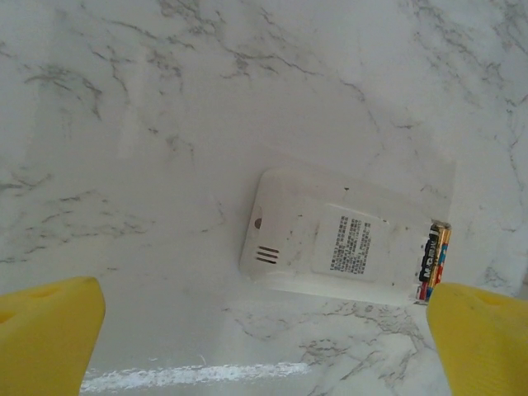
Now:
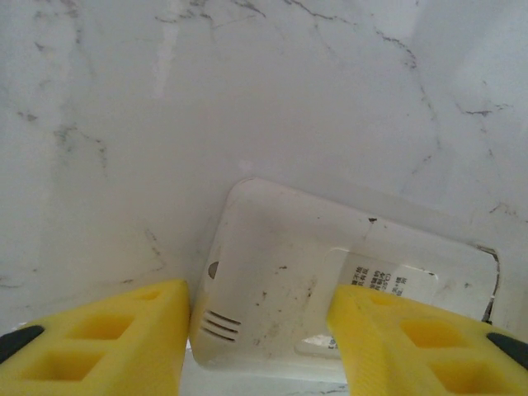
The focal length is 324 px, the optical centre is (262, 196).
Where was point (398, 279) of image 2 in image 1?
[365, 224]
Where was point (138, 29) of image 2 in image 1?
[211, 82]
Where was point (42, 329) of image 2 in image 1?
on the gripper
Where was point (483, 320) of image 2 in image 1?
[421, 255]
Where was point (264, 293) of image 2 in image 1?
[291, 231]
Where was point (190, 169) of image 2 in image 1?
[239, 161]
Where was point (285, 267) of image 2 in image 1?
[301, 215]
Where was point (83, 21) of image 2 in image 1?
[183, 78]
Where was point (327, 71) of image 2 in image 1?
[313, 103]
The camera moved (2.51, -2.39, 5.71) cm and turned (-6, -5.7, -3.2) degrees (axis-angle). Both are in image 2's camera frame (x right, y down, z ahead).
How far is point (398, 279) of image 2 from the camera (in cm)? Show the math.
Match in image 1: (365, 224)
Lens distortion: small
Corrected for the turn = (365, 224) rotated by (6, 5.7, 3.2) degrees = (400, 197)
Parallax in y = 197 - 279 = -82 px
Pixels from centre = 197 - 196 = 1 px
Depth = (focal length * move down - pixels from centre * move ahead) / parallax = (324 * (-2.39) - 1 * 5.71) / (-82) = (-774.36 - 5.71) / (-82) = -780.07 / (-82) = 9.5 cm
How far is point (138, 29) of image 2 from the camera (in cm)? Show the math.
Match in image 1: (211, 82)
Lens distortion: small
Corrected for the turn = (211, 82) rotated by (6, 5.7, 3.2) degrees = (250, 42)
Parallax in x = 250 - 138 = 112 px
Pixels from centre = 250 - 262 = -12 px
Depth = (focal length * move right - pixels from centre * move ahead) / parallax = (324 * 2.51 - (-12) * 5.71) / 112 = (813.24 - (-68.52)) / 112 = 881.76 / 112 = 7.9 cm
